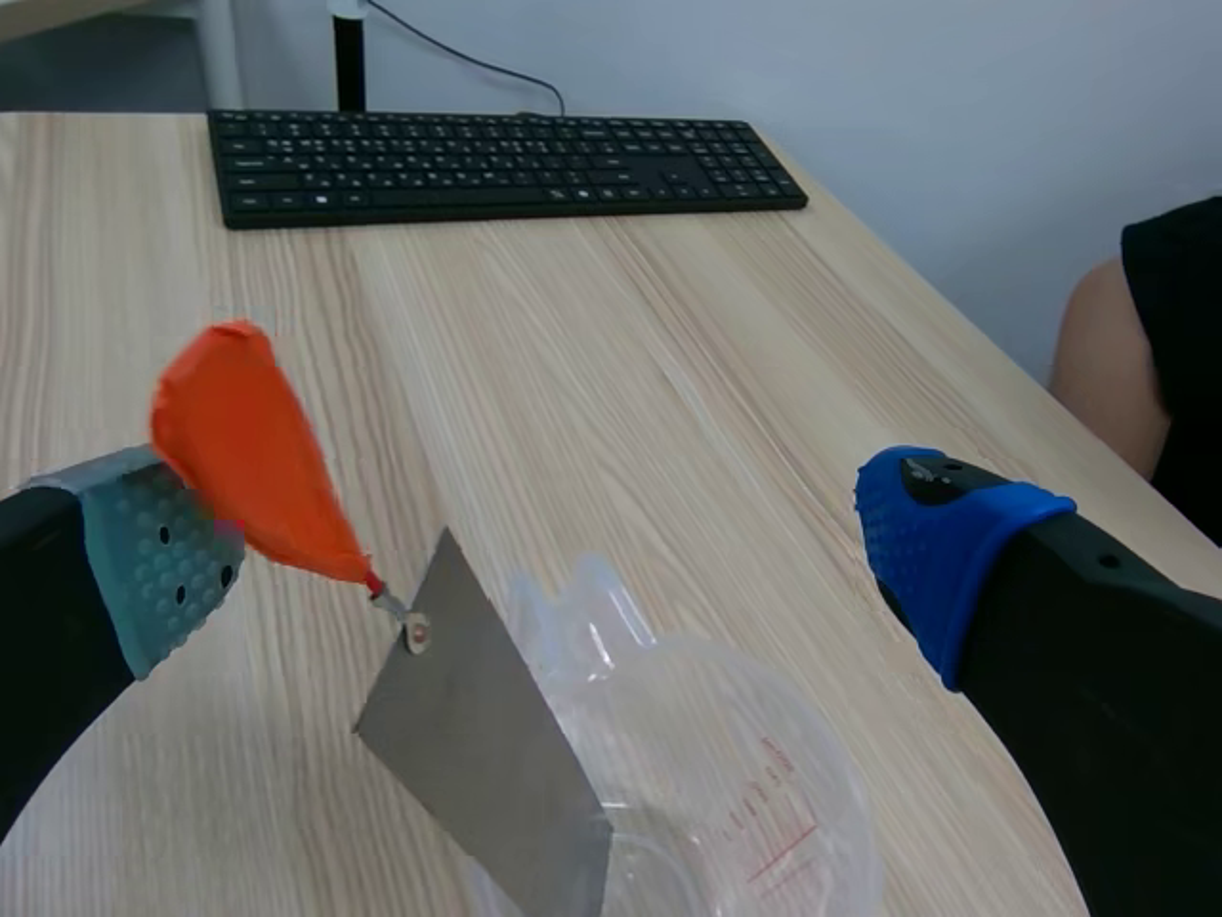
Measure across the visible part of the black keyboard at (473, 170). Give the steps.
Physical size: about 40.4 cm
Edge pixels: (216, 170), (783, 170)
Size in pixels = 783 - 216 = 567 px
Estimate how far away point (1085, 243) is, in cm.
66.2
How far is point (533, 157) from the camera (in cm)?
52.3
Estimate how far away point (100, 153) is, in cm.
45.0
